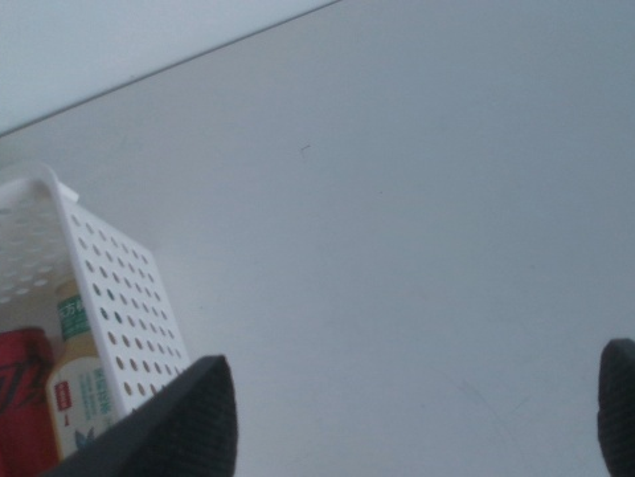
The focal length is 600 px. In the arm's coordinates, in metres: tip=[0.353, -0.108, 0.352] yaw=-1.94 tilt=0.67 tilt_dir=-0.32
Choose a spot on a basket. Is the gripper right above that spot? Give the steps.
Basket: at (126, 298)
Spot straight below the gripper: (435, 417)
Offset right in the image ~ -0.178 m
Offset up in the image ~ 0.073 m
Image right, in the arm's axes = (cos(yaw), sin(yaw)) = (cos(-1.94), sin(-1.94)) = (-0.361, -0.933)
Image up, in the arm's axes = (-sin(yaw), cos(yaw)) = (0.933, -0.361)
Move = offset right * image right + offset up * image up = -0.178 * (-0.361, -0.933) + 0.073 * (0.933, -0.361) = (0.132, 0.140) m
Target = tip + move = (0.353, -0.108) + (0.132, 0.140) = (0.485, 0.032) m
Length of the move = sqrt(0.132**2 + 0.140**2) = 0.192 m
Lined up (within 0.02 m)? 0.192 >= 0.02, so no
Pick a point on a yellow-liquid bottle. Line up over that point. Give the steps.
Yellow-liquid bottle: at (78, 384)
Spot straight below the gripper: (435, 417)
Offset right in the image ~ -0.223 m
Offset up in the image ~ 0.027 m
Image right, in the arm's axes = (cos(yaw), sin(yaw)) = (cos(-1.94), sin(-1.94)) = (-0.361, -0.933)
Image up, in the arm's axes = (-sin(yaw), cos(yaw)) = (0.933, -0.361)
Move = offset right * image right + offset up * image up = -0.223 * (-0.361, -0.933) + 0.027 * (0.933, -0.361) = (0.106, 0.198) m
Target = tip + move = (0.353, -0.108) + (0.106, 0.198) = (0.459, 0.090) m
Length of the move = sqrt(0.106**2 + 0.198**2) = 0.225 m
Lined up to begin with (within 0.02 m)? 0.225 >= 0.02, so no
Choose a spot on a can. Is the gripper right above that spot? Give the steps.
Can: at (12, 406)
Spot straight below the gripper: (435, 417)
Offset right in the image ~ -0.258 m
Offset up in the image ~ 0.015 m
Image right, in the arm's axes = (cos(yaw), sin(yaw)) = (cos(-1.94), sin(-1.94)) = (-0.361, -0.933)
Image up, in the arm's axes = (-sin(yaw), cos(yaw)) = (0.933, -0.361)
Move = offset right * image right + offset up * image up = -0.258 * (-0.361, -0.933) + 0.015 * (0.933, -0.361) = (0.107, 0.235) m
Target = tip + move = (0.353, -0.108) + (0.107, 0.235) = (0.460, 0.127) m
Length of the move = sqrt(0.107**2 + 0.235**2) = 0.258 m
Lined up (within 0.02 m)? 0.258 >= 0.02, so no
